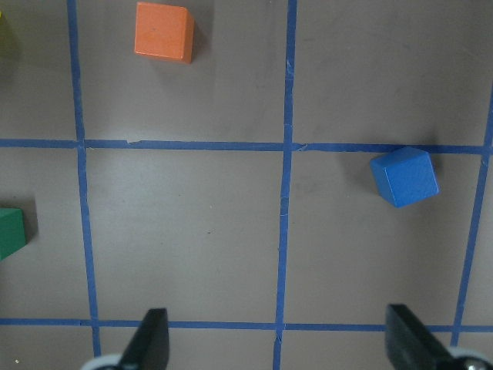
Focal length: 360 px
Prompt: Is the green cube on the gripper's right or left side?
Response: Left

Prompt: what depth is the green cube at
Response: ~42.5cm

